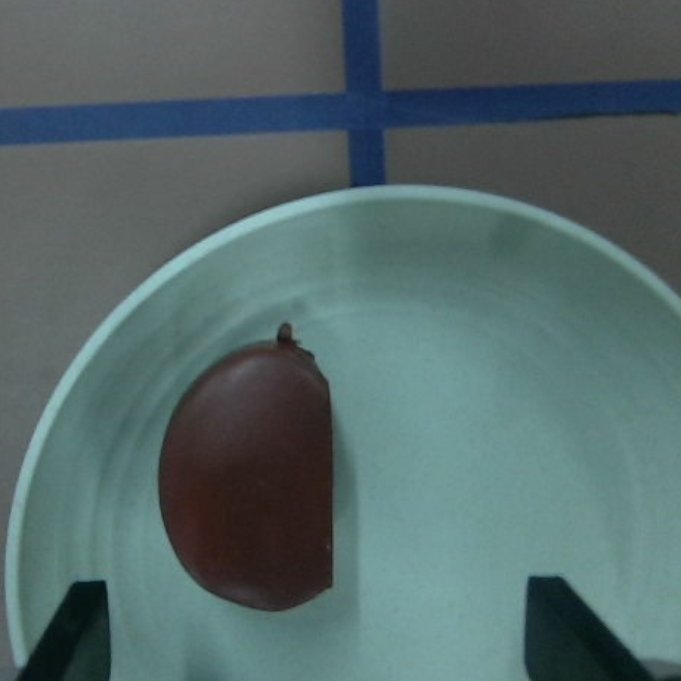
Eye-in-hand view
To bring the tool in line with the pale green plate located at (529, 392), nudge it right.
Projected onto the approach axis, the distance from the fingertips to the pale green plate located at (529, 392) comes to 1.4 in.
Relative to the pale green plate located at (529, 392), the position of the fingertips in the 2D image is lower.
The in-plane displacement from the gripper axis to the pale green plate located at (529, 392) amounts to 2.5 in right and 1.7 in up.
